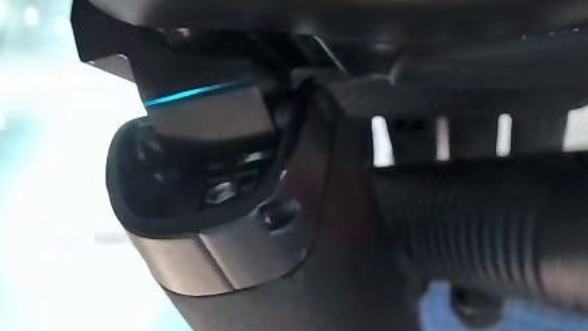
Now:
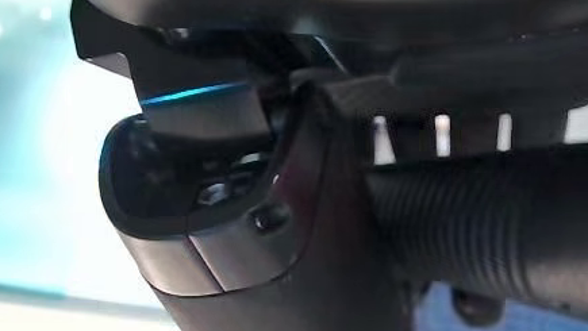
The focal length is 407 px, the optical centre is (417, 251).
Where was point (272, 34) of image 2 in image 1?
on the gripper
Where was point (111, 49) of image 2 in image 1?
on the gripper
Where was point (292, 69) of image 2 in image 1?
on the gripper
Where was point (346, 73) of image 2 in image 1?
on the gripper
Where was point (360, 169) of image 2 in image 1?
on the gripper
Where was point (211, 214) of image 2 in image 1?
on the gripper
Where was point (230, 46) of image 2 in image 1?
on the gripper
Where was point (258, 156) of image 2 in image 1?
on the gripper
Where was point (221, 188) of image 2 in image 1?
on the gripper
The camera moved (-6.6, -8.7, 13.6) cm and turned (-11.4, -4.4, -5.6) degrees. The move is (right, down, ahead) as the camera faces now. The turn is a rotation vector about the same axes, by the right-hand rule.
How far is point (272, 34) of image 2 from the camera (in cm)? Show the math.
Match in image 1: it moves with the camera, so can't triangulate
Depth ≈ 6.0 cm
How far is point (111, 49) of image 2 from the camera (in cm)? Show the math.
Match in image 1: it moves with the camera, so can't triangulate
Depth ≈ 6.2 cm
